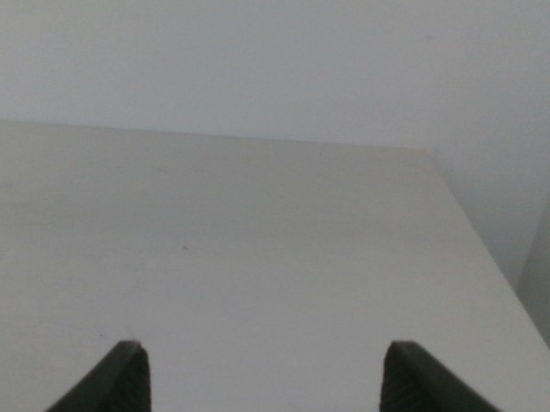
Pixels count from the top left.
1. The spot at pixel (305, 87) from the spot at pixel (350, 232), distance, in cm? Digits only.
19.1
2. From the camera, how far is the spot at pixel (350, 232), in cm? Digits only.
47.8
3. Between the spot at pixel (297, 318) and the spot at pixel (305, 87), which is at greater depth?
spot at pixel (305, 87)
4. Please report the distance between the lens and the spot at pixel (261, 330). In cm, please. Digits only.
36.2
5. Which is closer: the spot at pixel (439, 214), the spot at pixel (170, 357)?
spot at pixel (170, 357)
6. What's the length of the vector from the spot at pixel (297, 318) to the spot at pixel (261, 330), in cm? Digits only.
2.5
7. Estimate the camera's range to the spot at pixel (277, 241). In cm, please. Digits only.
45.4
